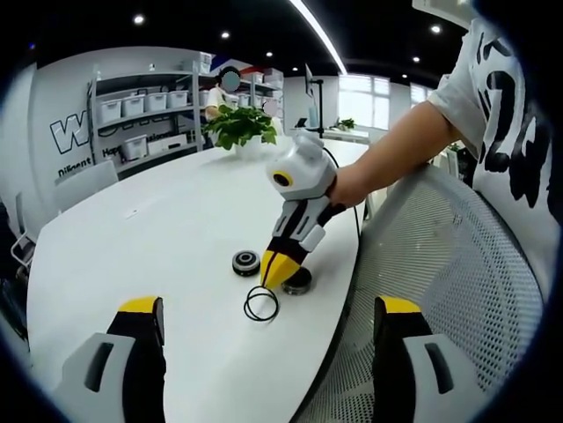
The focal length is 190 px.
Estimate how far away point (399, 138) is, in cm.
22.8
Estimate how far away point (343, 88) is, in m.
4.256
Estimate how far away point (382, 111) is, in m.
4.047
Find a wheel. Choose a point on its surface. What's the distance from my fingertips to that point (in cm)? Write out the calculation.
Where the fingertips would meet: at (282, 301), depth: about 11.6 cm
Wheel: at (244, 261), depth: about 26.3 cm
Forward = object depth - fingertip depth = 26.3 - 11.6 = 14.7 cm
Right of the fingertips: about -5.1 cm
Down from the fingertips: about 0.9 cm
Distance = sqrt(forward^2 + right^2 + down^2) = sqrt(14.7^2 + (-5.1)^2 + 0.9^2) = 15.6 cm
